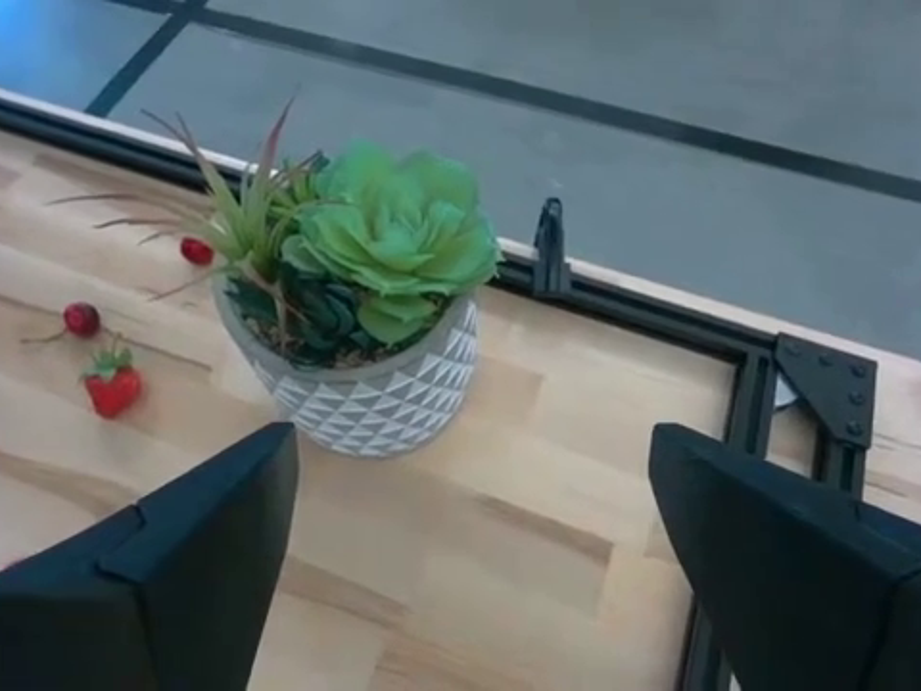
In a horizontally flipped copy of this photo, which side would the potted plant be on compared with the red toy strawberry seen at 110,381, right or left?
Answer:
left
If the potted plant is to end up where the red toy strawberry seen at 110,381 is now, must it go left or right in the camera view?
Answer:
left
